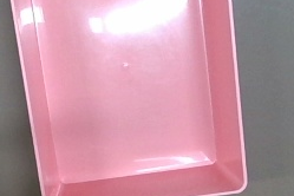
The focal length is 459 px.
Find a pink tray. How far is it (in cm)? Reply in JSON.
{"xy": [227, 55], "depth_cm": 52.3}
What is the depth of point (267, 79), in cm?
60.7
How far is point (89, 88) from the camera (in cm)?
61.1
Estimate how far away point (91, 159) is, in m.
0.63
